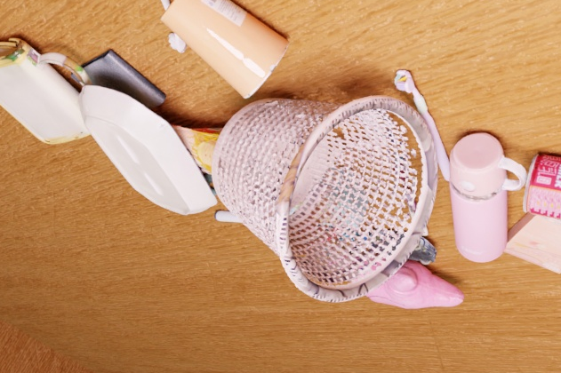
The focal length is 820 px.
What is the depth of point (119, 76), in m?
1.087
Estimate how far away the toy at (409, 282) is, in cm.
122.1
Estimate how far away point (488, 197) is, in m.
0.918
